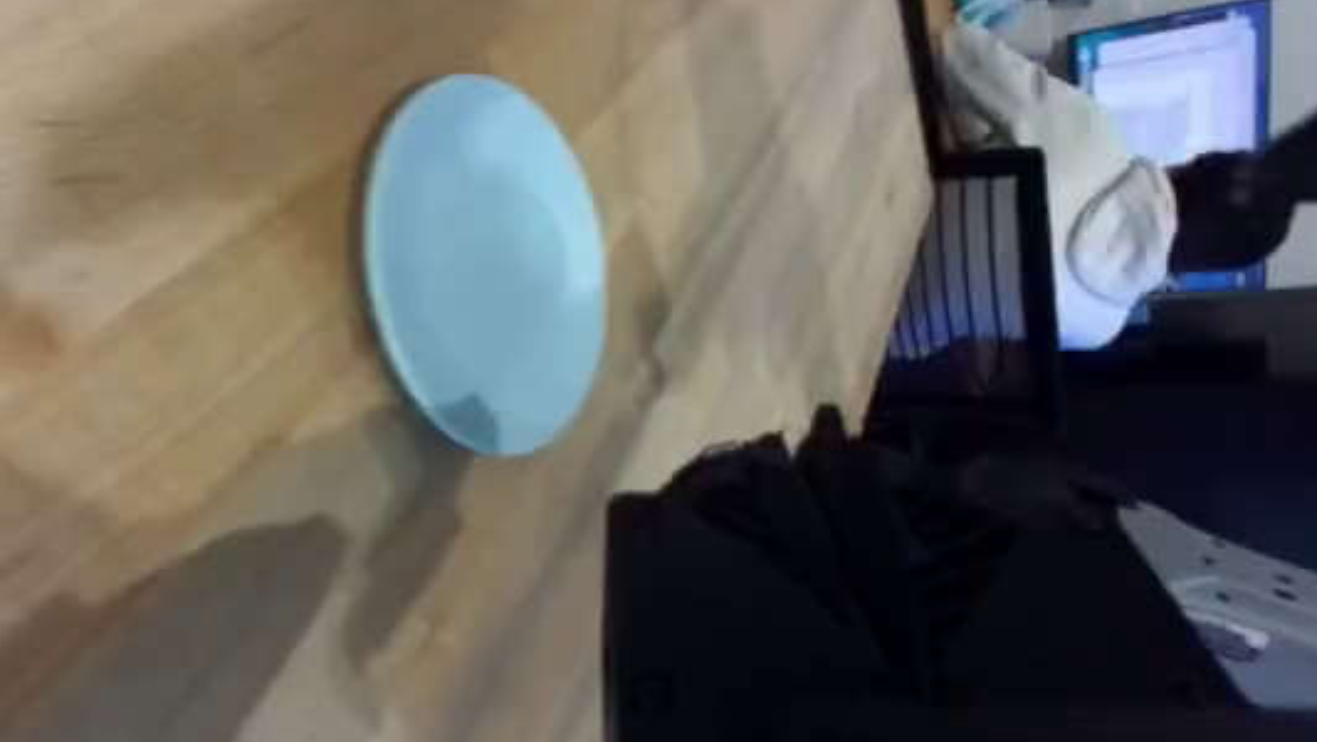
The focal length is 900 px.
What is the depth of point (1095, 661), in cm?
13.2
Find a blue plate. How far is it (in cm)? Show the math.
Pixel: (480, 216)
Edges: (476, 74), (493, 452)
Apparent size = √((493 − 476)² + (452 − 74)²) = 378 px
Physical size ≈ 11.3 cm
Distance = focal length × physical size ÷ apparent size = 900 × 11.3 ÷ 378 = 26.9 cm
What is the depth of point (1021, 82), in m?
1.63
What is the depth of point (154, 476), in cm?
18.6
